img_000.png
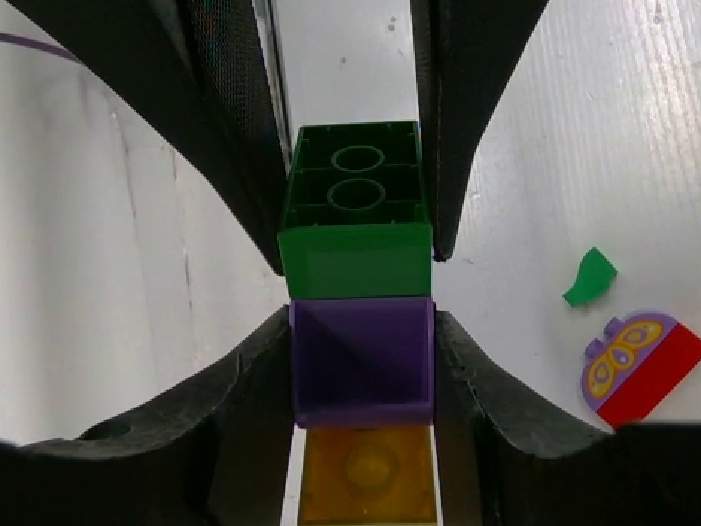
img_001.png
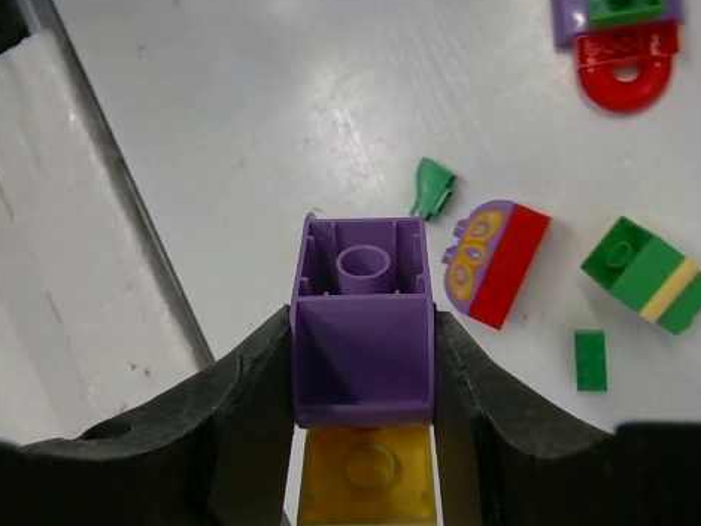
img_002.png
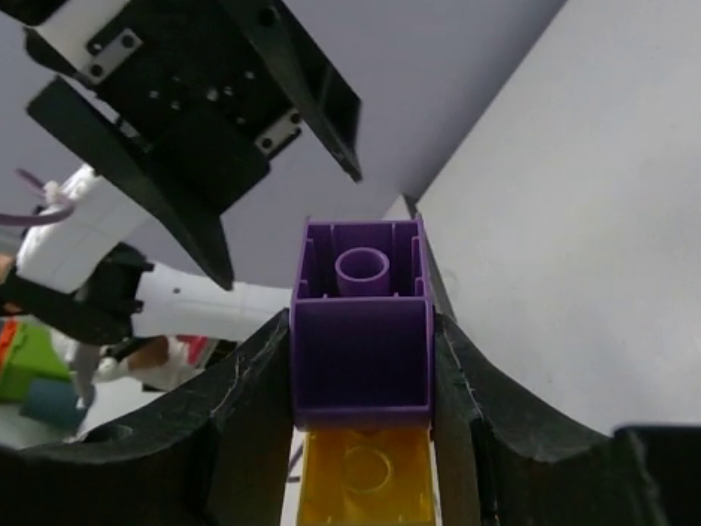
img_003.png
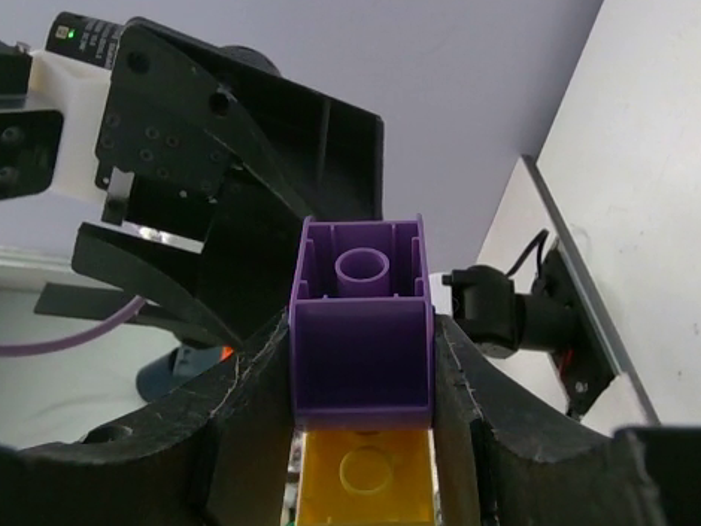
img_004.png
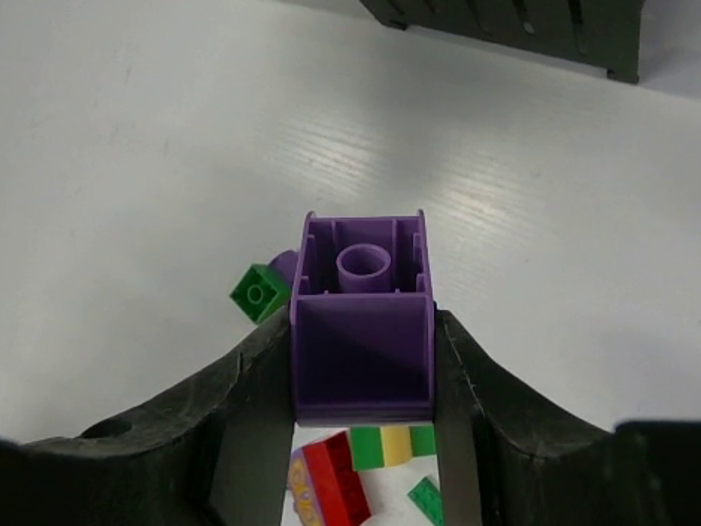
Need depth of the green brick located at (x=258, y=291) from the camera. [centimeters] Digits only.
43.3
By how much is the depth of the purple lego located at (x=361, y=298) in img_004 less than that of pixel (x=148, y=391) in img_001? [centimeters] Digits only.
27.7
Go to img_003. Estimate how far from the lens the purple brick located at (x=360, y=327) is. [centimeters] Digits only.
13.1
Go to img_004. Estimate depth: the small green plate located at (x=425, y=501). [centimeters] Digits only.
40.0
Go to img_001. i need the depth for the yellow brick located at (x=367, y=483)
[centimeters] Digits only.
13.8
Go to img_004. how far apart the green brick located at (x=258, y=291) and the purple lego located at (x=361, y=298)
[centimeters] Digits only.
31.1
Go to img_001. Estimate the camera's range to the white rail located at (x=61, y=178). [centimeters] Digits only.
41.3
